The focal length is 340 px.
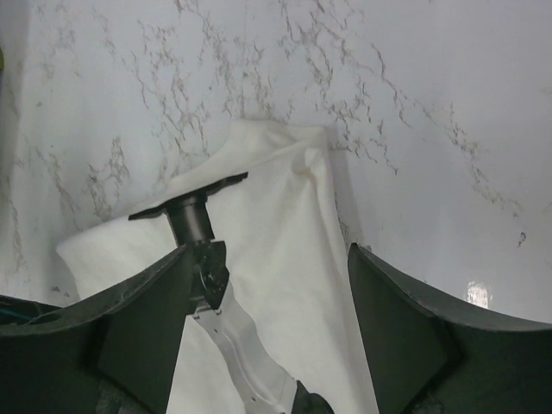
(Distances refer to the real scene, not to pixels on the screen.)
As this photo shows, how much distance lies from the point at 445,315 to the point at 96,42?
0.439 meters

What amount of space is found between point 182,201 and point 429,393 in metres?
0.231

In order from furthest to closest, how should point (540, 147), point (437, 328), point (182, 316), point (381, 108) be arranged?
point (381, 108), point (540, 147), point (182, 316), point (437, 328)

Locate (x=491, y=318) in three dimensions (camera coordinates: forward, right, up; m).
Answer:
(0.072, 0.047, -0.024)

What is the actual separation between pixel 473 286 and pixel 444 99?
0.125 m

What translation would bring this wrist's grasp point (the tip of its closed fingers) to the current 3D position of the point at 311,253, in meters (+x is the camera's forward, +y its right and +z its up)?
(0.077, 0.027, -0.010)

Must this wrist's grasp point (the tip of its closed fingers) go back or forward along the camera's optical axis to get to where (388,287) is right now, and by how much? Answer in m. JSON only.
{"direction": "back", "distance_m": 0.050}

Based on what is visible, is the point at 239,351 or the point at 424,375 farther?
the point at 239,351

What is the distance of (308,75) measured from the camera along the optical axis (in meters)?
0.267

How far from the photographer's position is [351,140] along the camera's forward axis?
0.251 m

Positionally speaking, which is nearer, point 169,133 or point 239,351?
point 239,351

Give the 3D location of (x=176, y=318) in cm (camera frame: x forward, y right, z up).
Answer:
(12.2, -3.6, -4.0)

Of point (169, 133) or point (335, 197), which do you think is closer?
point (335, 197)

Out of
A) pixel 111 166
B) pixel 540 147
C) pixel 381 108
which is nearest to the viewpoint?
pixel 540 147

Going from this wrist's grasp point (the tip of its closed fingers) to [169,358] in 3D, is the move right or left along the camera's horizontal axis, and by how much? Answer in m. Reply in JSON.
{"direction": "left", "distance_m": 0.034}

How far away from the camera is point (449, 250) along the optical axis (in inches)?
8.67

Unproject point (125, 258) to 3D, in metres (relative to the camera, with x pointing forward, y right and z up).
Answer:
(0.292, -0.129, -0.044)

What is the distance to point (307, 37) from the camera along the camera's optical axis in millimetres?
269

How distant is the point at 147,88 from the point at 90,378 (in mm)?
327

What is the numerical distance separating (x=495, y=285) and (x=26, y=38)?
1.897 ft

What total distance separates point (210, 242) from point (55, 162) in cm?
26.1

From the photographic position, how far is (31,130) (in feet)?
1.381

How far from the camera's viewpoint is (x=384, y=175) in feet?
0.787

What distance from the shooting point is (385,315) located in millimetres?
101

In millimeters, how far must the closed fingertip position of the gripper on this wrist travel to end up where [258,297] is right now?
109

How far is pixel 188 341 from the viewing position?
27.4 cm

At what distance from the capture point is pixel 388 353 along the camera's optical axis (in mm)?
100
